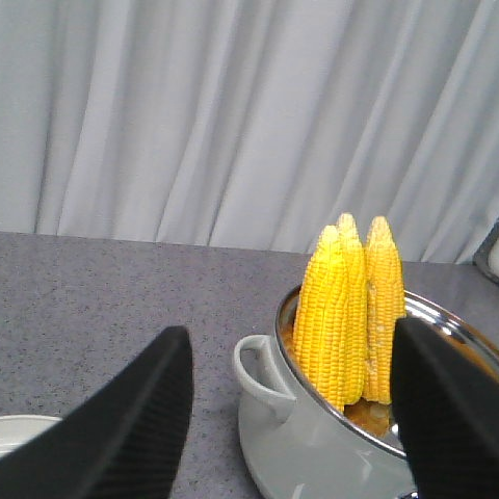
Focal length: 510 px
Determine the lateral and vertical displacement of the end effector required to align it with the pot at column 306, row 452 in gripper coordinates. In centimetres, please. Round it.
Go 2 centimetres right and 22 centimetres down.

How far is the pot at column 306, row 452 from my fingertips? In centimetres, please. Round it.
That's about 29 centimetres.

